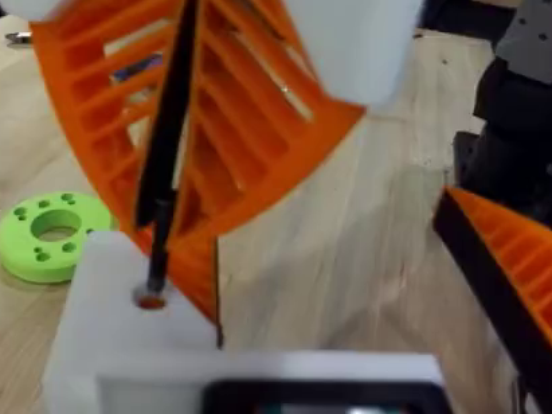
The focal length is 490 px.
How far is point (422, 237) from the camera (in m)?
0.43
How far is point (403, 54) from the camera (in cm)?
10.3
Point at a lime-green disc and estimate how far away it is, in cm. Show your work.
Location: (44, 230)
Opposite edges: (15, 275), (79, 193)
Apparent size = sqrt((79 - 15)^2 + (275 - 193)^2) = 104 px
True size: about 8.5 cm
Distance = focal length * true size / apparent size = 490 * 8.5 / 104 = 40.0 cm
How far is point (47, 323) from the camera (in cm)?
33.2
